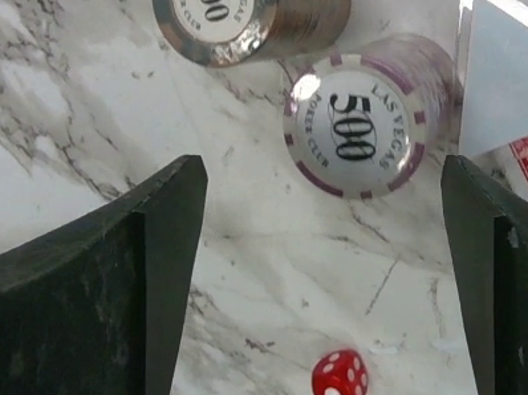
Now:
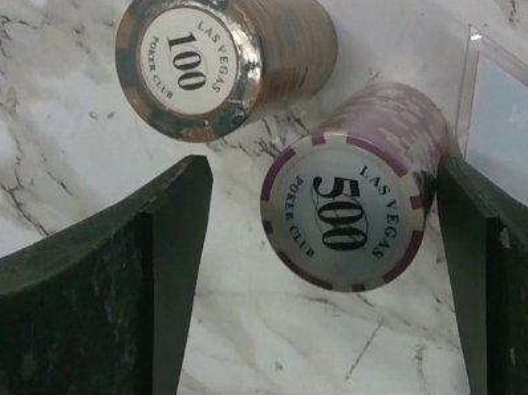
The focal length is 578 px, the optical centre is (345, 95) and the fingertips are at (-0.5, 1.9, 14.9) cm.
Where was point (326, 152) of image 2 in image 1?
[342, 72]
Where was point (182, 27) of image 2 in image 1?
out of view
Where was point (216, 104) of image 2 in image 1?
[237, 32]
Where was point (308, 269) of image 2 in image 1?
[322, 178]
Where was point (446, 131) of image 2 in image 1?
[451, 70]
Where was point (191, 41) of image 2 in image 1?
out of view
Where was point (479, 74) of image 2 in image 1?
[475, 13]
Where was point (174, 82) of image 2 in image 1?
[202, 16]
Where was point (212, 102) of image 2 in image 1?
[234, 31]
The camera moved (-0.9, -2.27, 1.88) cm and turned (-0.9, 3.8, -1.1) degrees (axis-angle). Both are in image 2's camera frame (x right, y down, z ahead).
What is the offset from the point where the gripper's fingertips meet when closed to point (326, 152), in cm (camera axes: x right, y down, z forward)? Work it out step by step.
In image 1: (342, 72)
Lens distortion: small
Without the rotation = (342, 72) rotated by (0.9, -3.8, 1.1) degrees = (304, 62)
Disparity in y = 62 − 152 = -90 px
Pixels from centre = 62 − 95 = -33 px
Depth = (focal length × move down − pixels from centre × move ahead) / disparity = (578 × (-2.27) − (-33) × 1.88) / (-90) = (-1312.06 − (-62.04)) / (-90) = -1250.02 / (-90) = 13.9 cm
Right of the camera = (x − centre x) × depth / focal length = (326 − 345) × 13.9 / 578 = -0.5 cm
Down from the camera = (y − centre y) × depth / focal length = (152 − 95) × 13.9 / 578 = 1.4 cm
From the fingertips = (right, down, depth) − fingertips = (-0.5, 1.4, 13.9) − (-0.5, 1.9, 14.9) = (0.0, -0.5, -1.0) cm
Between the fingers? maybe
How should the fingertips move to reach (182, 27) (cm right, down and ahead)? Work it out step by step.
In image 1: out of view, so can't triangulate
Depth by eye ≈ 13.6 cm
Right of the camera = (x − centre x) × depth / focal length = (182 − 345) × 13.6 / 578 = -3.8 cm
Down from the camera = (y − centre y) × depth / focal length = (27 − 95) × 13.6 / 578 = -1.6 cm
From the fingertips = (right, down, depth) − fingertips = (-3.8, -1.6, 13.6) − (-0.5, 1.9, 14.9) = (-3.3, -3.5, -1.3) cm
Between the fingers? no
